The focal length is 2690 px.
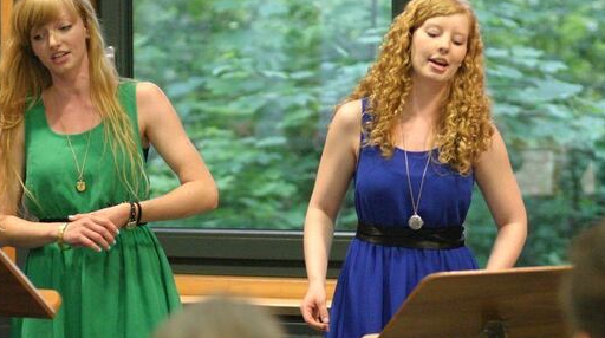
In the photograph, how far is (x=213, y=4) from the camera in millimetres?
8858

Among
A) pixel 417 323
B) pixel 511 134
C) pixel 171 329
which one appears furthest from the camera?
pixel 511 134

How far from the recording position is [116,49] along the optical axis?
8791 mm

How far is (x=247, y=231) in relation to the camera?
8.72 meters

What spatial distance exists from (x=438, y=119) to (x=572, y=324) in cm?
324

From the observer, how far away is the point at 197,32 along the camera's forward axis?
8.90 m

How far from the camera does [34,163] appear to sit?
625 centimetres

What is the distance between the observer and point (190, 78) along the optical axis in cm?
890

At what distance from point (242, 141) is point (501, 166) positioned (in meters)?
2.74

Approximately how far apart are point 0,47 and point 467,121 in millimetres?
2849

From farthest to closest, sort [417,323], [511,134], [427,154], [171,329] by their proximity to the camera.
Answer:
[511,134], [427,154], [417,323], [171,329]

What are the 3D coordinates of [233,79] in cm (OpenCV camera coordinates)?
(-23, -29, 884)

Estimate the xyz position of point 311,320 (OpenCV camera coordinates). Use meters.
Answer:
(0.02, 0.35, 6.12)

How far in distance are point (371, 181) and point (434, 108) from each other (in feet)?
0.85

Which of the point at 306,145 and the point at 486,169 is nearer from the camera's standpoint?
the point at 486,169

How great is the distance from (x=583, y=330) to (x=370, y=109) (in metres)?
3.35

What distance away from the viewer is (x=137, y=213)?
20.3 ft

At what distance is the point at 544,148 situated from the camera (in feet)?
26.7

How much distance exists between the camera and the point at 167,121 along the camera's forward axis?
250 inches

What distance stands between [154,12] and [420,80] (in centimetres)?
281

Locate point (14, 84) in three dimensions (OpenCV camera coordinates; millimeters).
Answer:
(-686, -201, 6403)

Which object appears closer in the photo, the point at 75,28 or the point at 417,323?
the point at 417,323
